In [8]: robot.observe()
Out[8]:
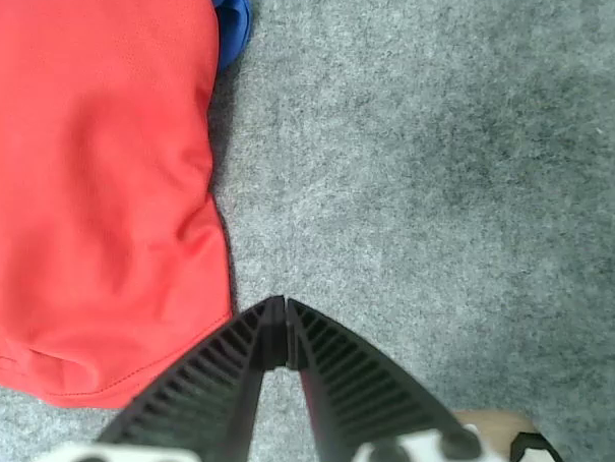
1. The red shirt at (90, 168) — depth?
Depth: 201 mm.
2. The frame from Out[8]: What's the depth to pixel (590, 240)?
Its depth is about 208 mm.
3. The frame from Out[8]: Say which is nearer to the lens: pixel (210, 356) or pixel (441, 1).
I'd say pixel (210, 356).
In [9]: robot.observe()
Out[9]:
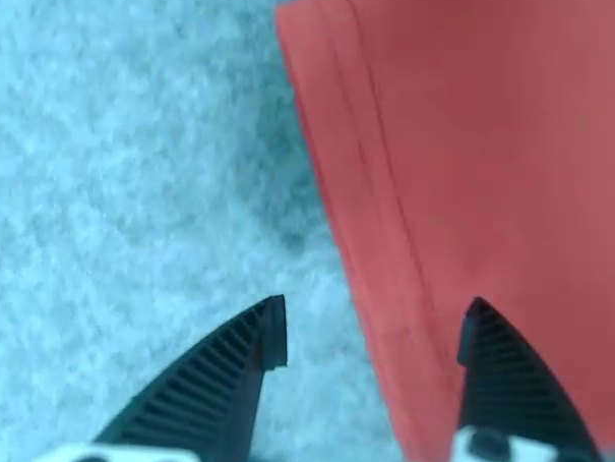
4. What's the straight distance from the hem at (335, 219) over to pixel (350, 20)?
Roughly 55 mm in a straight line.
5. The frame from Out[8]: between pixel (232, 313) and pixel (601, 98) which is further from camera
That's pixel (232, 313).
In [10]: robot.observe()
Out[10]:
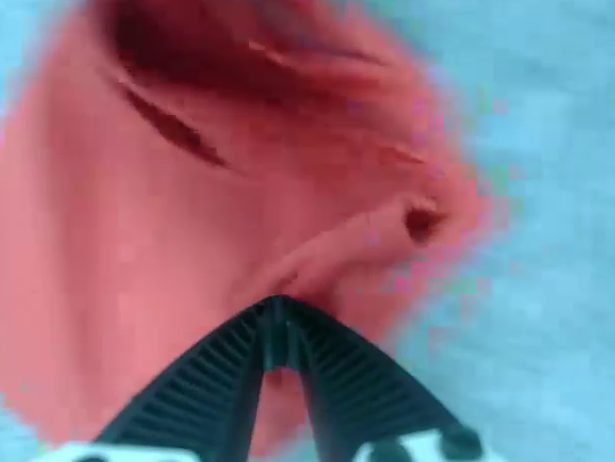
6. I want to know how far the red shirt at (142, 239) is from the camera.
The red shirt at (142, 239) sits about 154 mm away.
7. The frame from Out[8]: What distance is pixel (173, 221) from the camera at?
Roughly 220 mm.
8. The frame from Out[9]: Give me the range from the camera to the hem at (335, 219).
Somewhere near 138 mm.
